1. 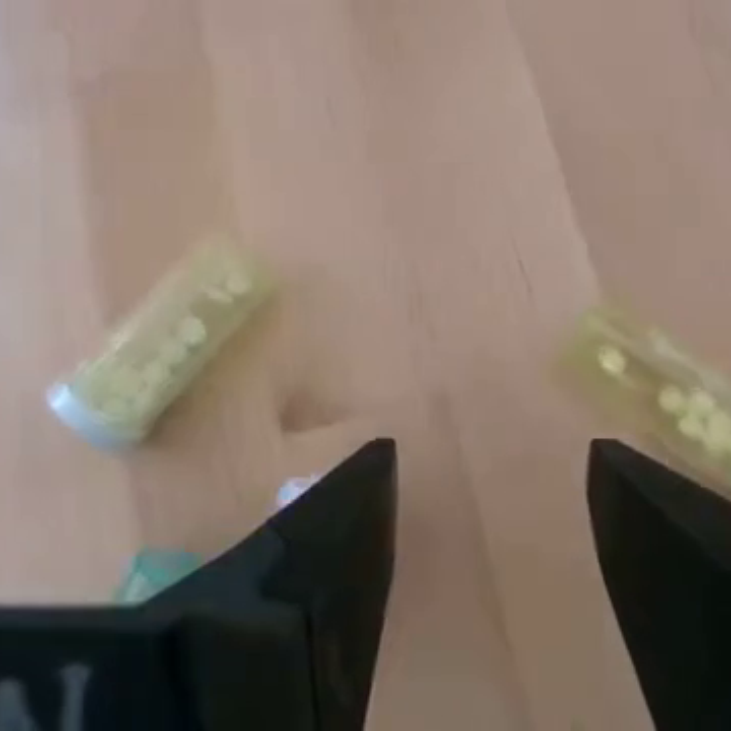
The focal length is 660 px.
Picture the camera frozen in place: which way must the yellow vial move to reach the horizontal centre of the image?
right
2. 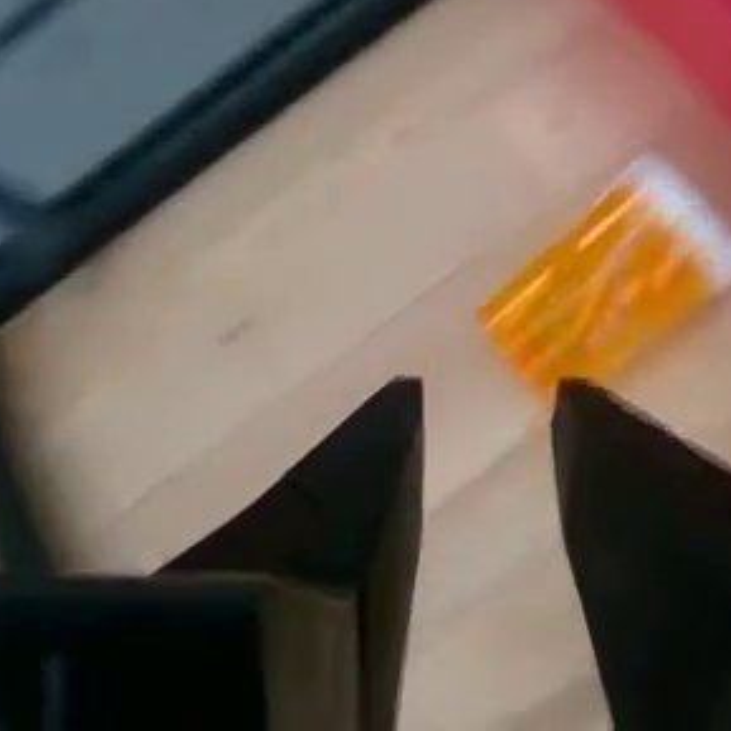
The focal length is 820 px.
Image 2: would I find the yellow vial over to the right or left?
right
